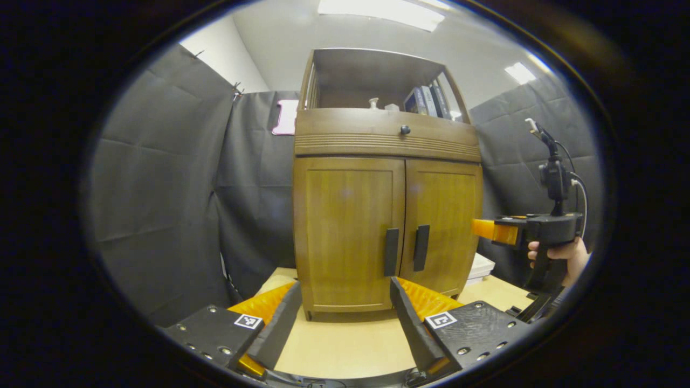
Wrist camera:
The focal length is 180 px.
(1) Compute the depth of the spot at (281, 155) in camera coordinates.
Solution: 114.7 cm
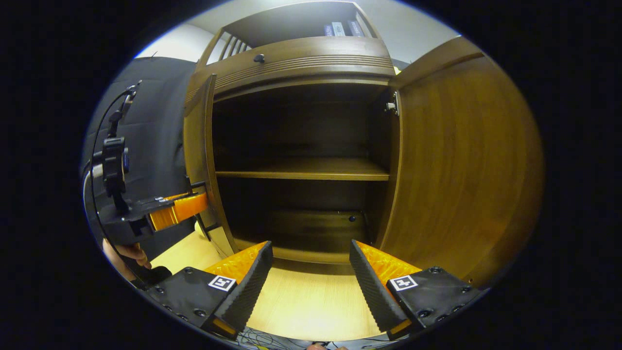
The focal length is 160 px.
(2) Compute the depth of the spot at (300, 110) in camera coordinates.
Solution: 56.8 cm
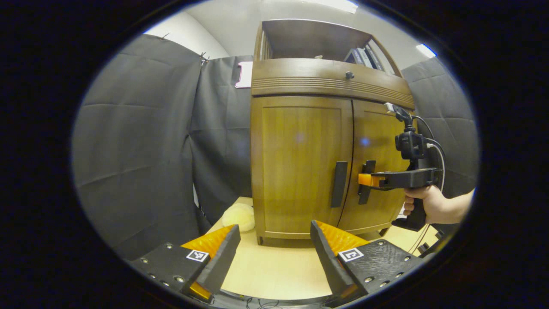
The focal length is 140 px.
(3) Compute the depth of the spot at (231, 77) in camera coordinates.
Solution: 114.2 cm
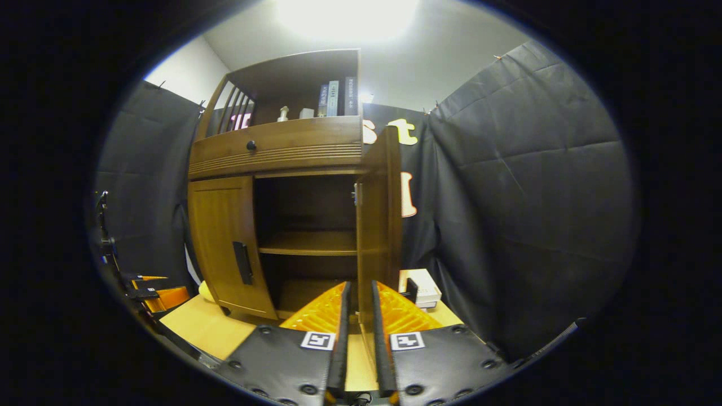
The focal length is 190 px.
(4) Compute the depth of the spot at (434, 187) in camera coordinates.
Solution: 120.7 cm
